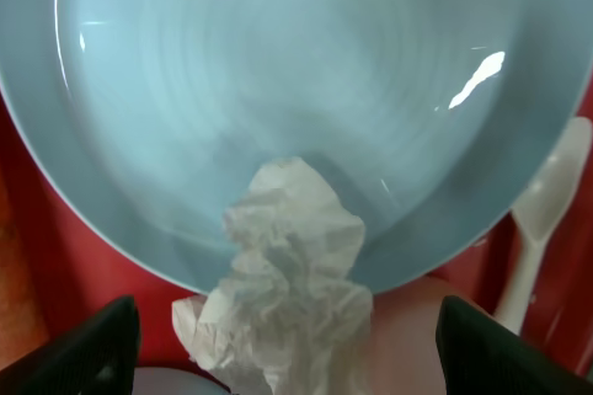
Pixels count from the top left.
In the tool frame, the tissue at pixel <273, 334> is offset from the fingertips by 5 mm to the left, 38 mm down and 29 mm forward.
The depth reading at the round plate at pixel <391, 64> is 143 mm.
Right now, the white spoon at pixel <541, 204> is 132 mm from the gripper tips.
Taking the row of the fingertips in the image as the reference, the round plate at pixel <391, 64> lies above it.
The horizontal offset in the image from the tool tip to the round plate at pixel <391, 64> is 37 mm to the right.
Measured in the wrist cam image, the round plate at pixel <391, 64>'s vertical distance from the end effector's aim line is 45 mm up.
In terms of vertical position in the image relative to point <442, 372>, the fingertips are further up.
